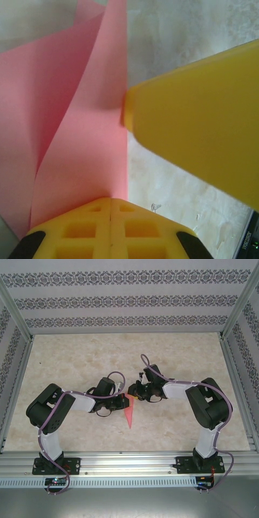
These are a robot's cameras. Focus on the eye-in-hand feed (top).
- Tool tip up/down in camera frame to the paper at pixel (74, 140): up
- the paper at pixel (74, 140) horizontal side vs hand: left
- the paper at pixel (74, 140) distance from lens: 8.1 centimeters
